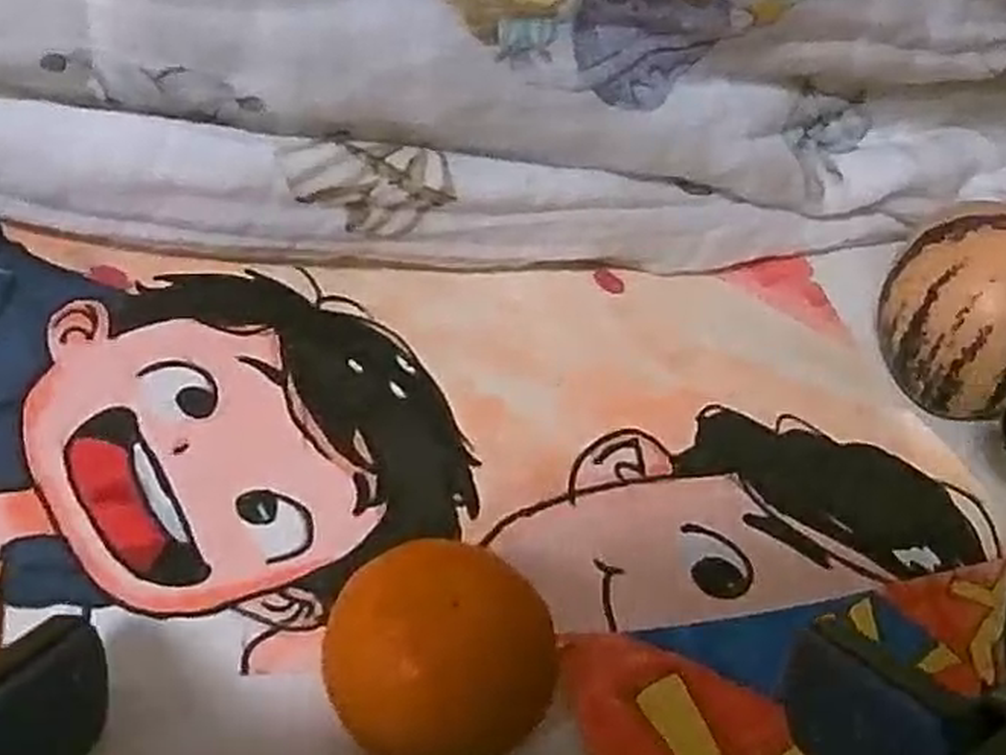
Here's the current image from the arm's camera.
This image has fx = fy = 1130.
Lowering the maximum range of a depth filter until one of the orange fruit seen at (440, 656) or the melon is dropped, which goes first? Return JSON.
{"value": "the melon"}
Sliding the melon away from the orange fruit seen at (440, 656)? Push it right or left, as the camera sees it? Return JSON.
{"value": "right"}
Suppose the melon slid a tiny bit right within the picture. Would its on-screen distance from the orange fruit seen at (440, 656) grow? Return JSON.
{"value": "yes"}
